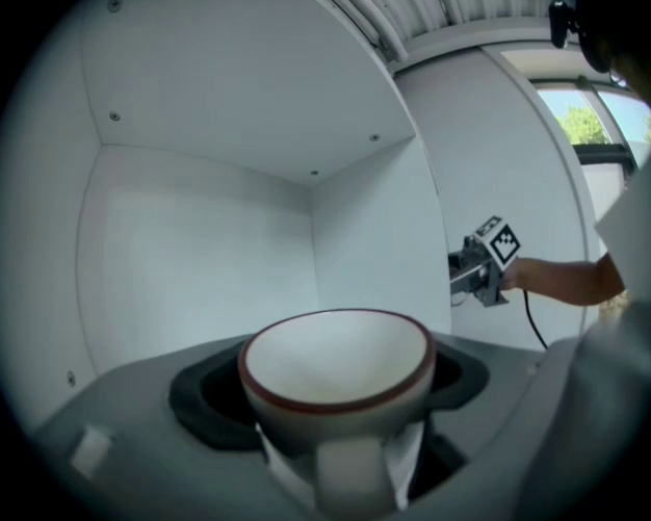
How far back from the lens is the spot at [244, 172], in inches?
Roughly 9.5 in from the viewpoint.
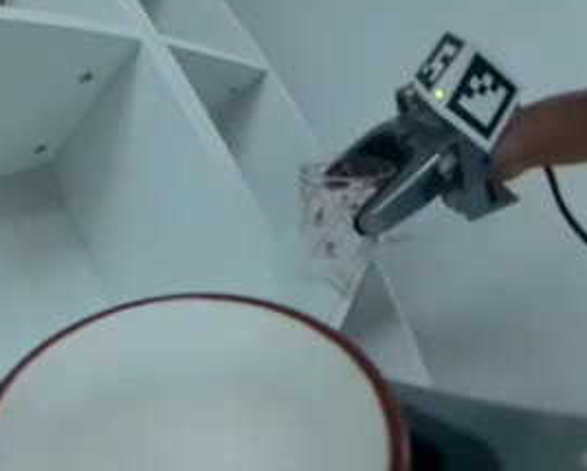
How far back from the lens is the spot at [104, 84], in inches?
Roughly 11.3 in from the viewpoint.
